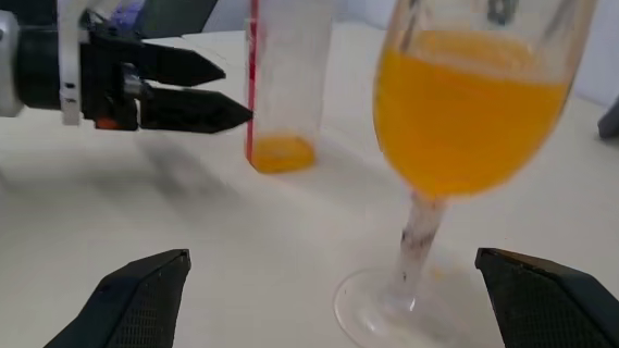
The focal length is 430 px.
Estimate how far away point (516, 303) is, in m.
0.09
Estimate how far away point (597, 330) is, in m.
0.06
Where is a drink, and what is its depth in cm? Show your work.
Pixel: (468, 104)
Endpoints: (376, 111), (556, 120)
Span in pixels = √((556 - 376)² + (120 - 111)²) = 180 px
True span ≈ 6.5 cm
Depth = focal length × true span / span in pixels = 430 × 6.5 / 180 = 15.5 cm
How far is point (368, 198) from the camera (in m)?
0.35
